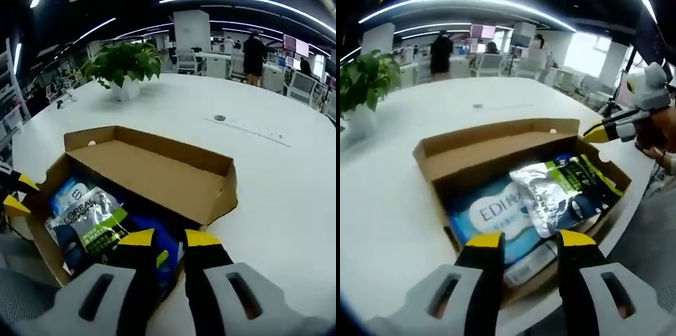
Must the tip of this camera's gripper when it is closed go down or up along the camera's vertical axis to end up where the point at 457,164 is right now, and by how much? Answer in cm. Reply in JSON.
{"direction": "up", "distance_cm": 5.4}

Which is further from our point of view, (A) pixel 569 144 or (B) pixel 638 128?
(A) pixel 569 144

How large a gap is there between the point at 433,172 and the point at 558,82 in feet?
16.849

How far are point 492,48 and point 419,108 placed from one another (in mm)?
2565

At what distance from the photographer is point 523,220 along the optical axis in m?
0.196

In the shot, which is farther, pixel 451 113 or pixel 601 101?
pixel 601 101

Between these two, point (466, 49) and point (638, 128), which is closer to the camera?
point (638, 128)

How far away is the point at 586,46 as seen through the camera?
3276 mm

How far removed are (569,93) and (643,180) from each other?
467.7 cm

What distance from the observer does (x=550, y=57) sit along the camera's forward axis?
2.815 metres

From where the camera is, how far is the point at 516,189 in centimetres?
22.3

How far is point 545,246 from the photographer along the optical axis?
177mm

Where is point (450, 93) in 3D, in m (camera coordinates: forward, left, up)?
(0.631, 0.301, 0.364)

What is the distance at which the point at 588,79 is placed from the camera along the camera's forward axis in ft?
12.156

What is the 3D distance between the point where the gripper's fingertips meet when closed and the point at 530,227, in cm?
7.8

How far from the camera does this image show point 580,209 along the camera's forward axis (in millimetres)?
179

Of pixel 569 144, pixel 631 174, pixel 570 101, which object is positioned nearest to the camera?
pixel 569 144

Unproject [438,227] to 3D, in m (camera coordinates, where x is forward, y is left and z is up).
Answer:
(0.207, 0.115, -0.094)

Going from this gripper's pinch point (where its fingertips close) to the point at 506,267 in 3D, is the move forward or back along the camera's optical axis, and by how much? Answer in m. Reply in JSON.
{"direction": "forward", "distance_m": 0.035}

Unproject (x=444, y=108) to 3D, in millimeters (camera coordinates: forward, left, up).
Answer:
(499, 250, 221)

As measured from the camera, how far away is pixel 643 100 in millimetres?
134

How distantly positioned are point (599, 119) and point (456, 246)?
85.5cm

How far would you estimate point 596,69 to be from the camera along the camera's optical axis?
341.1 cm

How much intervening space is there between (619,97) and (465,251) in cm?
107.6

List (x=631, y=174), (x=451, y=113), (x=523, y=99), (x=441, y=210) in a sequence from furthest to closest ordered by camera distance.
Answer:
(x=523, y=99) > (x=451, y=113) > (x=631, y=174) > (x=441, y=210)

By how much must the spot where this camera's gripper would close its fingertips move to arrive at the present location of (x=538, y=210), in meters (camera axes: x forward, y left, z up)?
(0.058, -0.021, -0.005)

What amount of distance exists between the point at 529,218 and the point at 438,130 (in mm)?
358
